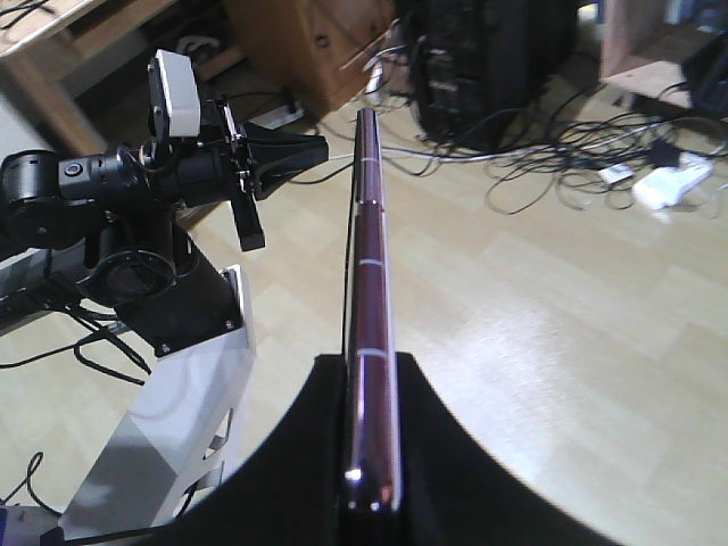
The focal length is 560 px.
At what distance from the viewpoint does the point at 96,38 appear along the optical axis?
4.702 ft

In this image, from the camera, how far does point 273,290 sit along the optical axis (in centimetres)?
161.5

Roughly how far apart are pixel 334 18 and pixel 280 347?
3.629 feet

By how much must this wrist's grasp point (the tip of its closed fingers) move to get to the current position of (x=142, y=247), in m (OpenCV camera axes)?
(-0.165, -0.036, 0.298)

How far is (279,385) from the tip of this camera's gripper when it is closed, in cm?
135.0

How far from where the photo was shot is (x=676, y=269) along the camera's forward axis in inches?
53.03

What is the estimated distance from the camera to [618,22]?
1.515m

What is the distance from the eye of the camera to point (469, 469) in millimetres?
75

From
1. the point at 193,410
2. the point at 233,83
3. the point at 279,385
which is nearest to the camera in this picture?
the point at 193,410

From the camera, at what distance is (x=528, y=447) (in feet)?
3.880

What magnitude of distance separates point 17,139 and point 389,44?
4.012ft

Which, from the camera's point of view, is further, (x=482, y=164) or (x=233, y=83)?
(x=233, y=83)

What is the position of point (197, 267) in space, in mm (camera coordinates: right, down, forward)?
(-140, 11, 470)

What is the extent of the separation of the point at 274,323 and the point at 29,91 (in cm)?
83.0

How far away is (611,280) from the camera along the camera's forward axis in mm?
1370

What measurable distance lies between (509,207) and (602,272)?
31.7 centimetres

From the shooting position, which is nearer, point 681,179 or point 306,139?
point 306,139

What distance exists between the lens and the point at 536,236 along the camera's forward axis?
1502 millimetres

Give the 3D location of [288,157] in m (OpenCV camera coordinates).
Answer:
(-0.065, -0.082, 0.476)

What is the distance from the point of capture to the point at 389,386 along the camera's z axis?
0.315 feet

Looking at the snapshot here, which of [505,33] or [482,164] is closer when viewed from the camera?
[505,33]

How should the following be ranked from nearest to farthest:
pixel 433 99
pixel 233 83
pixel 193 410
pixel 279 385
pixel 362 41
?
pixel 193 410 → pixel 279 385 → pixel 433 99 → pixel 362 41 → pixel 233 83

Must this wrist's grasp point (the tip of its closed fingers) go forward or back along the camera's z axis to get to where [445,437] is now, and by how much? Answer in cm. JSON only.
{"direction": "back", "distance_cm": 3.7}

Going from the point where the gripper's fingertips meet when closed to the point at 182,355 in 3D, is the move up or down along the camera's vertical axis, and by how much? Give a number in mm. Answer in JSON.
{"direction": "down", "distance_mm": 59}

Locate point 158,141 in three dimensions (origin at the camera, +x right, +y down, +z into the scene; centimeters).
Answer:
(-15.3, -8.4, 41.9)

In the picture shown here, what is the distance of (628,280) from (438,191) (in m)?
0.584

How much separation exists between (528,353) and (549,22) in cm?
99.5
